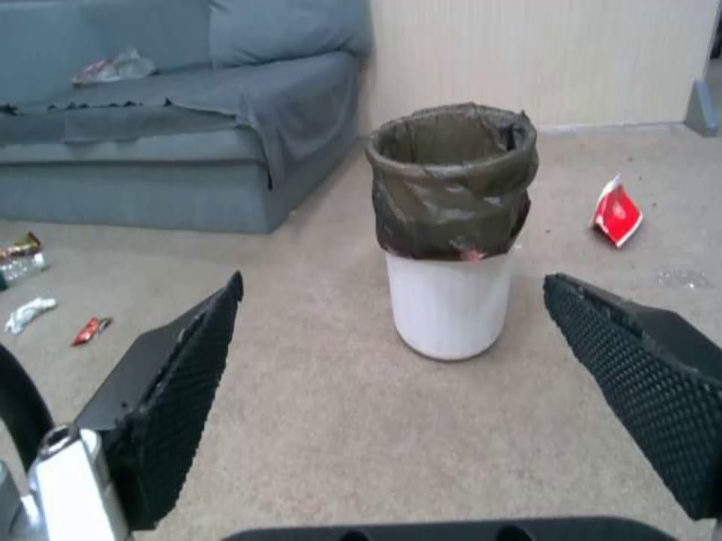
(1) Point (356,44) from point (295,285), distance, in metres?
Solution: Measured point to point, point (356,44) and point (295,285) are 0.982 metres apart.
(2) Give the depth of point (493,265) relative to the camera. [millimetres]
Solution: Along the camera's viewing axis, point (493,265) is 541 millimetres out.
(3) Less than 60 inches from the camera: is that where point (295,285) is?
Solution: yes
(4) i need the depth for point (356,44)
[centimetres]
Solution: Point (356,44) has a depth from the camera of 148.7 centimetres.
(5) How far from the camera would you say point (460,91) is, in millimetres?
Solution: Looking through the camera, point (460,91) is about 1531 millimetres away.
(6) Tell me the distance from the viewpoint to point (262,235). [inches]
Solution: Point (262,235) appears at a camera distance of 42.4 inches.
